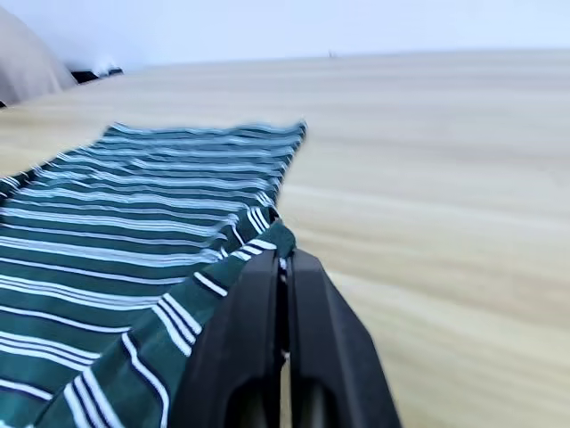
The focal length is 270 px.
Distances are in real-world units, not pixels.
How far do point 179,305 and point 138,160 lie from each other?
248 millimetres

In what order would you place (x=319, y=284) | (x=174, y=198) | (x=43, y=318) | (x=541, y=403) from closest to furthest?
(x=319, y=284)
(x=541, y=403)
(x=43, y=318)
(x=174, y=198)

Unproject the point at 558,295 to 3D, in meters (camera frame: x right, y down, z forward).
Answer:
(0.141, 0.033, 0.137)

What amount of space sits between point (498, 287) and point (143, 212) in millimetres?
257

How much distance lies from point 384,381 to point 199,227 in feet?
0.588

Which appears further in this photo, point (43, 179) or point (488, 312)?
point (43, 179)

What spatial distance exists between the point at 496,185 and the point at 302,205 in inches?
5.93

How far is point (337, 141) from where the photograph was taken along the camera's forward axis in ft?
0.966

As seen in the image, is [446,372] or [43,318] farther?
[43,318]

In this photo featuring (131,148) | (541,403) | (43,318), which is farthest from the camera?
(131,148)

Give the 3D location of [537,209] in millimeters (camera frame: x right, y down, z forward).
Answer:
(174, -16, 185)

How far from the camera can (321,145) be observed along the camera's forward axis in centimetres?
29.2

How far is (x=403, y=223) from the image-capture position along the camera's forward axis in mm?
190

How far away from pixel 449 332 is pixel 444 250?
5.6cm

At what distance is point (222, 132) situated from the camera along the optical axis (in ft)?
1.155

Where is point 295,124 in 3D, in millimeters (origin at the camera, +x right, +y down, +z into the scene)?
(13, -137, 342)

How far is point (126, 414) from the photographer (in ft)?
0.348

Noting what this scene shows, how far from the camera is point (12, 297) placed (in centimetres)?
17.6

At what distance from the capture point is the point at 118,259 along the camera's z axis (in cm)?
19.3

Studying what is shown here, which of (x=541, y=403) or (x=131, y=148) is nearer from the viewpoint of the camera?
(x=541, y=403)

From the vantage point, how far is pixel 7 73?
789 millimetres

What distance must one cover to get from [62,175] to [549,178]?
46.9 cm

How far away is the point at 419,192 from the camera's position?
21.3 centimetres
